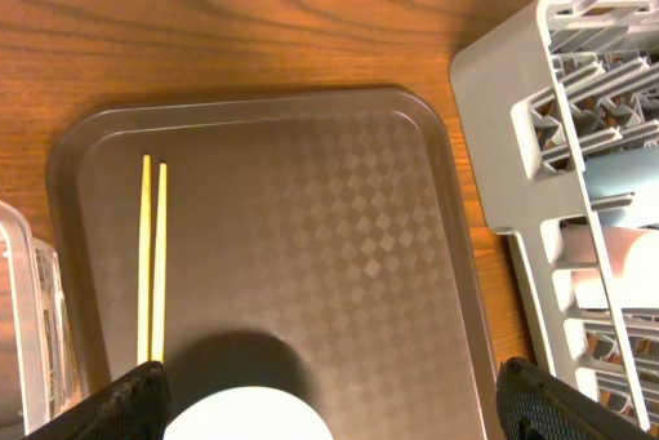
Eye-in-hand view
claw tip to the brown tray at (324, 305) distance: 22.8 centimeters
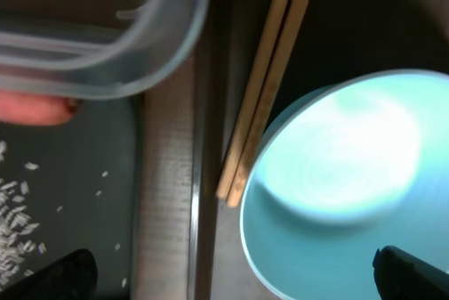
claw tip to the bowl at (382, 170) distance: 11.7 centimeters
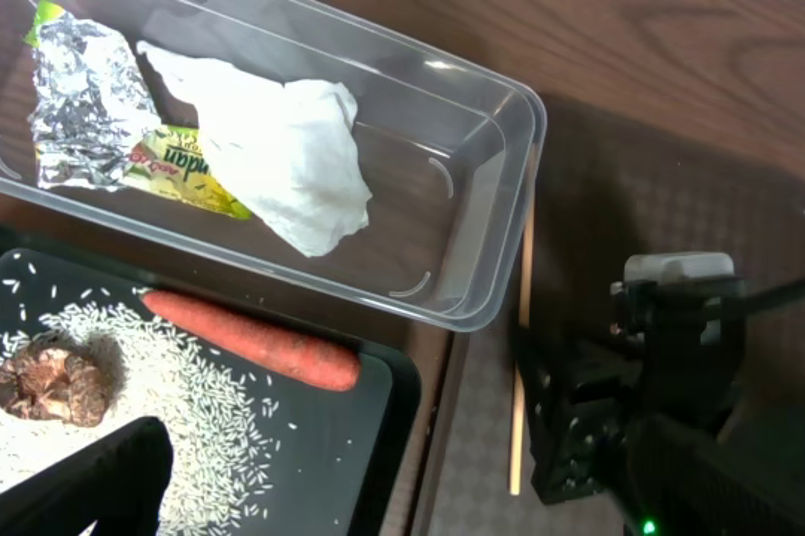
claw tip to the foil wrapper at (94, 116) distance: 28.7 centimeters
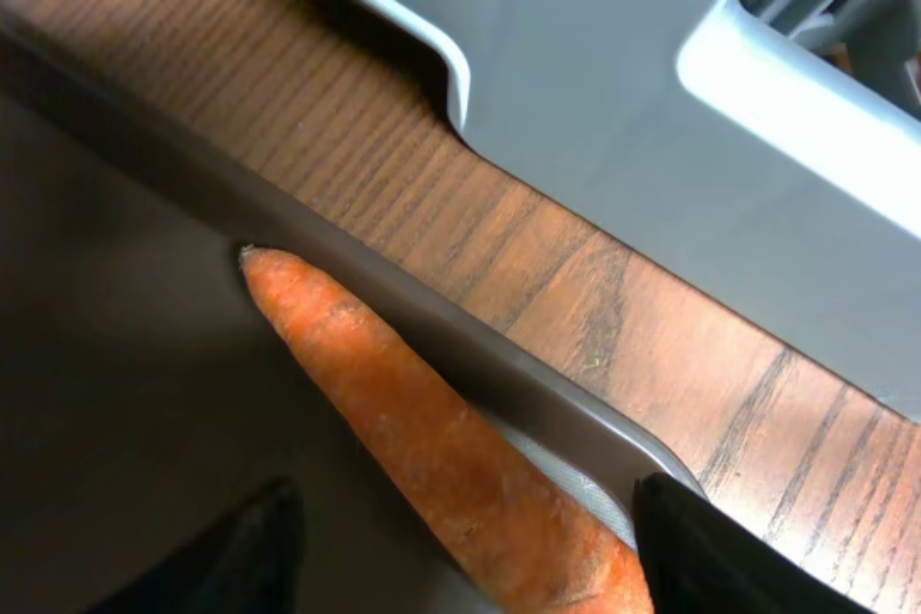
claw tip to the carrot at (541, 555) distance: 2.3 centimeters
